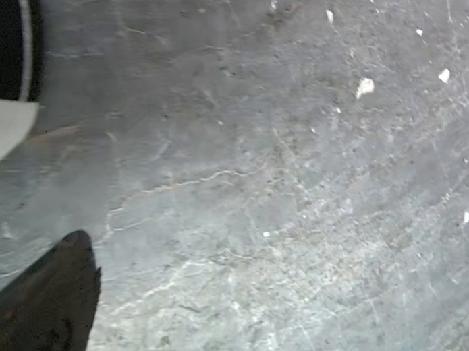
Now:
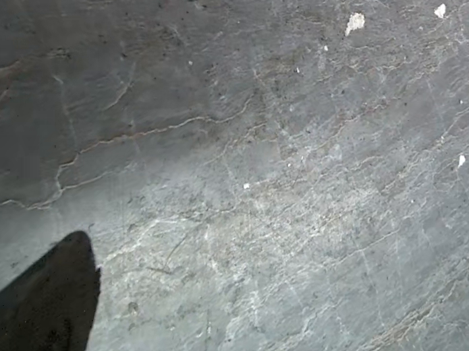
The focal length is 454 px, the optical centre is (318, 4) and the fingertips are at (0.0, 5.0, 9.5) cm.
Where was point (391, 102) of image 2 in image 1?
[399, 160]
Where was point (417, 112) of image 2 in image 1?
[423, 170]
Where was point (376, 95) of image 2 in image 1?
[385, 153]
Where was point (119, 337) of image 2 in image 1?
out of view
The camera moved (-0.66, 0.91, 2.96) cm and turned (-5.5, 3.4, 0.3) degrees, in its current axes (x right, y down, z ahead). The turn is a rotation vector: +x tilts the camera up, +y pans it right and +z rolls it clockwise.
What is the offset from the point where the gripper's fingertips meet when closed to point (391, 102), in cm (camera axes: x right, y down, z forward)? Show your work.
In image 1: (399, 160)
Lens distortion: small
Without the rotation = (399, 160) rotated by (5.5, -3.4, -0.3) degrees = (370, 111)
Disparity in x = 370 - 391 = -21 px
Pixels from centre = 370 - 318 = 52 px
Depth = (focal length · move right - pixels from centre · move ahead) / disparity = (454 · (-0.66) - 52 · 2.96) / (-21) = (-299.64 - 153.92) / (-21) = -453.56 / (-21) = 21.6 cm
Right of the camera ≈ 3.5 cm
Down from the camera ≈ 4.3 cm
From the fingertips = (right, down, depth) - fingertips = (3.5, 4.3, 21.6) - (0.0, 5.0, 9.5) = (3.5, -0.7, 12.1) cm
Would closing now pinch that exact spot? no
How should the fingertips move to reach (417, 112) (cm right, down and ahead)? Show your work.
In image 1: (423, 170)
Lens distortion: small
Without the rotation = (423, 170) rotated by (5.5, -3.4, -0.3) degrees = (393, 120)
Disparity in x = 393 - 417 = -24 px
Pixels from centre = 393 - 318 = 75 px
Depth = (focal length · move right - pixels from centre · move ahead) / disparity = (454 · (-0.66) - 75 · 2.96) / (-24) = (-299.64 - 222) / (-24) = -521.64 / (-24) = 21.7 cm
Right of the camera ≈ 4.7 cm
Down from the camera ≈ 4.8 cm
From the fingertips = (right, down, depth) - fingertips = (4.7, 4.8, 21.7) - (0.0, 5.0, 9.5) = (4.7, -0.2, 12.2) cm
Would closing now pinch that exact spot? no
